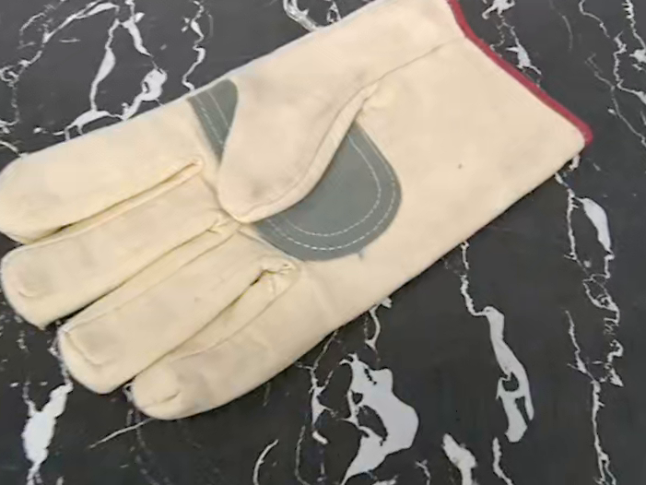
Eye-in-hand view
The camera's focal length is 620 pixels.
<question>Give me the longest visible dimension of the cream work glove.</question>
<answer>Approx. 0.250 meters.</answer>
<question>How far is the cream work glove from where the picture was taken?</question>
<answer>Approx. 0.267 meters.</answer>
